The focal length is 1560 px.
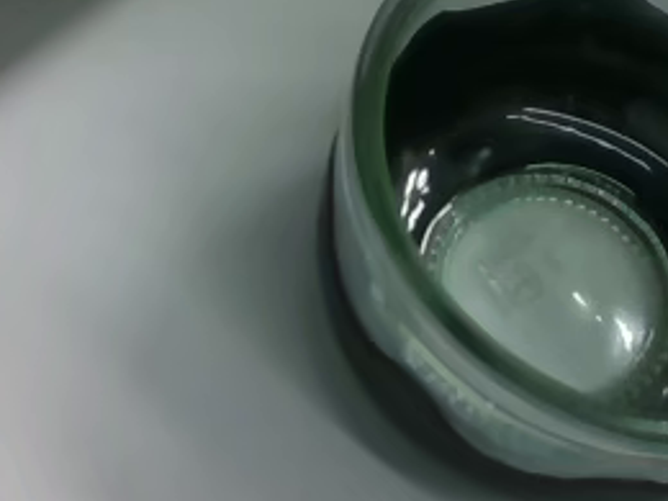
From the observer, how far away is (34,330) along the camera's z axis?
216 mm

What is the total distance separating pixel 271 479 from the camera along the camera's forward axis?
0.698 ft

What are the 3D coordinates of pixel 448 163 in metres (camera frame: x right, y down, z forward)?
(0.016, -0.013, 0.225)

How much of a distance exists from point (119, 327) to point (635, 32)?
0.270ft

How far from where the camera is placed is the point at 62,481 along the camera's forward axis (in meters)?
0.209

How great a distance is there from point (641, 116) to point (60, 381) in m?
0.090

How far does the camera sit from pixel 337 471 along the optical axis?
0.214 metres

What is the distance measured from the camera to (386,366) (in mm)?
194

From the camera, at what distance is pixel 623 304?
0.743 ft

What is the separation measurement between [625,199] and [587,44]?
0.026 meters

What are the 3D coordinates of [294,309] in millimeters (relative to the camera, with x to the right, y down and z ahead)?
(-6, 8, 223)

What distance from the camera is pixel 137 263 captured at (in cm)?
22.2

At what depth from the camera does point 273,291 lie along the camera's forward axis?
224 millimetres

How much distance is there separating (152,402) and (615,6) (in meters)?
0.083

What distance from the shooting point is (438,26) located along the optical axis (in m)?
0.202

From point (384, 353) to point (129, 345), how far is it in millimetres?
42

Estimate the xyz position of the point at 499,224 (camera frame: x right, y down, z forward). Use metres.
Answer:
(0.024, -0.004, 0.228)

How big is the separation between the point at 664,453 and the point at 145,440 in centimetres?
7.3
